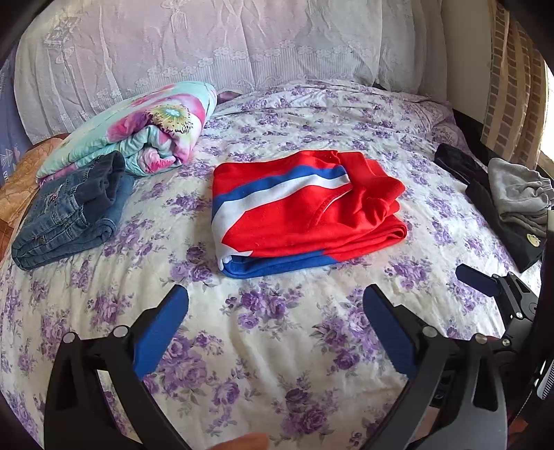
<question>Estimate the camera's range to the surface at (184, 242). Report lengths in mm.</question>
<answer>210 millimeters</answer>
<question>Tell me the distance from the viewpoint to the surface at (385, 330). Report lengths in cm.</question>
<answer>8.0 centimeters</answer>
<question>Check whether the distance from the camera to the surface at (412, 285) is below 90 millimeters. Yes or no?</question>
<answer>no</answer>
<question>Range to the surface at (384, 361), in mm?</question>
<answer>131 millimeters</answer>
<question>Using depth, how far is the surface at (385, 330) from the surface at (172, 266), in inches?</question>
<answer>7.3 inches</answer>
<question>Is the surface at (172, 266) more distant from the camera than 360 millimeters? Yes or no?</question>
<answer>no</answer>
